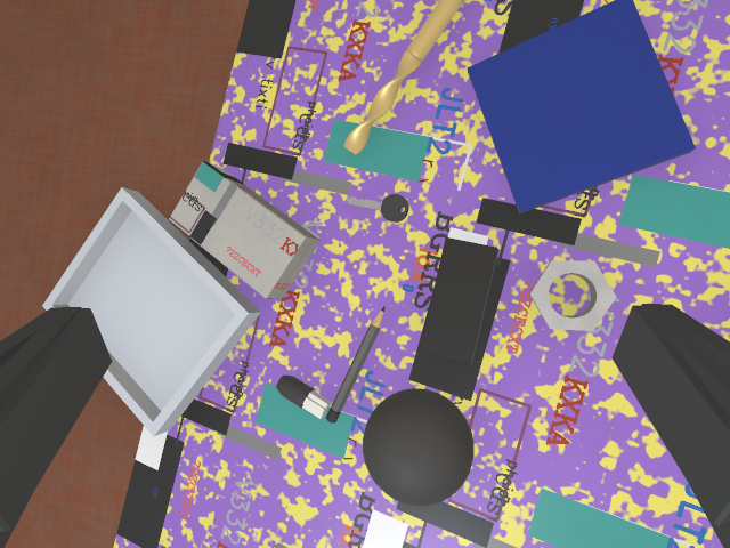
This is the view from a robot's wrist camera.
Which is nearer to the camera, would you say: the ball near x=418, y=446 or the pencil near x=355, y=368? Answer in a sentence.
The ball is the nearer one.
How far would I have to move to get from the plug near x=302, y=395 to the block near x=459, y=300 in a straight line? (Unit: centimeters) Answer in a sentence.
They're about 12.3 cm apart.
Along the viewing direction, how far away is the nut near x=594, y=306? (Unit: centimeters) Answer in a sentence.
The nut near x=594, y=306 sits about 26.3 cm away.
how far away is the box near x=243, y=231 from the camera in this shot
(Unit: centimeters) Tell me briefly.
Approximately 32.3 cm.
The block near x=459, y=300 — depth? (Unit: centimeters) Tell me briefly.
Looks like 28.1 cm.
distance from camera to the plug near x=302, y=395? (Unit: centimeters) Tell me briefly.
Roughly 32.0 cm.
